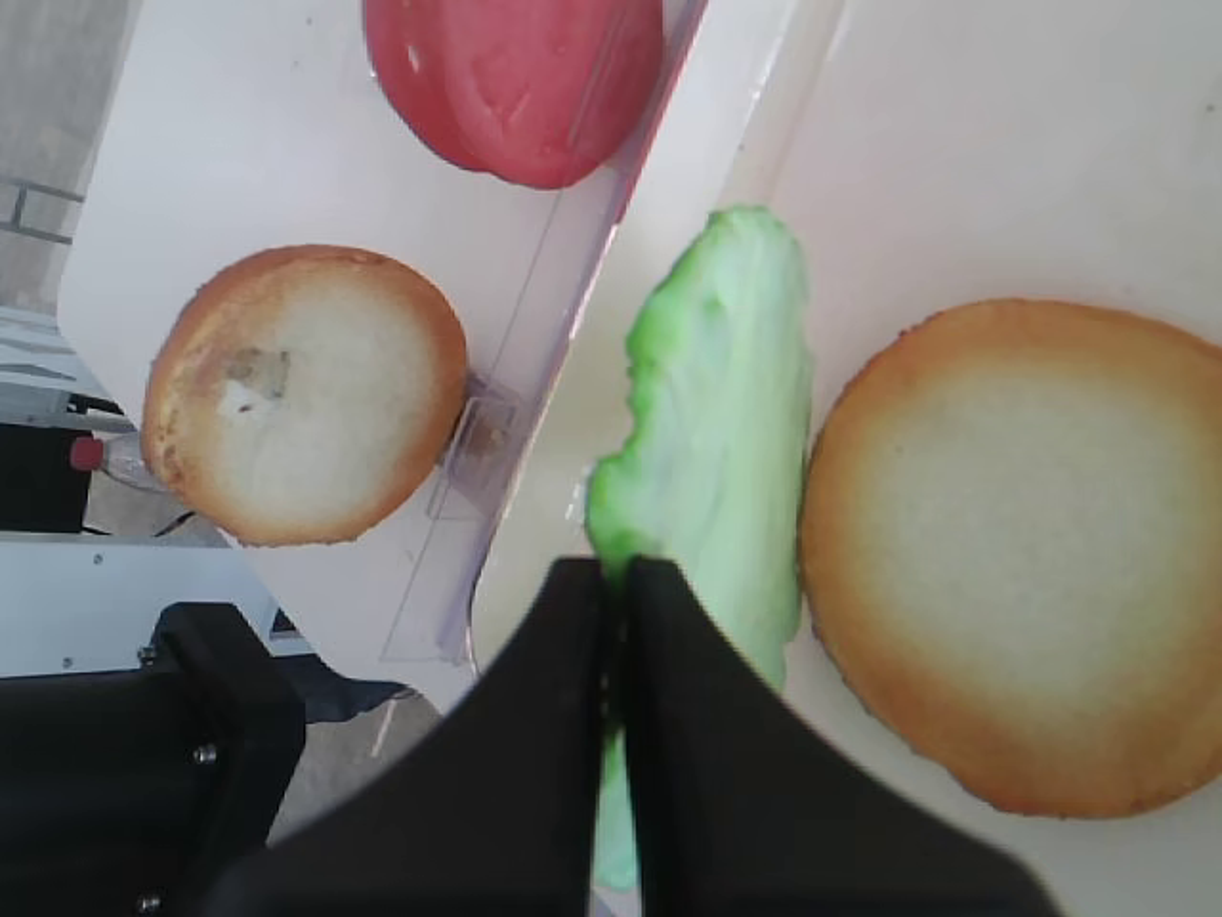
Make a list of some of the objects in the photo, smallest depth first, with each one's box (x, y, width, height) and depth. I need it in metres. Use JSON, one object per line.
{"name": "round bread bun", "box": [800, 300, 422, 518], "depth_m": 0.182}
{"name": "white tray", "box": [472, 0, 750, 917], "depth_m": 0.221}
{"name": "red tomato slice", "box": [365, 0, 299, 189], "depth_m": 0.243}
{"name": "round bread bun", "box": [141, 246, 325, 298], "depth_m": 0.265}
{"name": "clear plastic bottle", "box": [71, 432, 95, 61], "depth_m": 0.887}

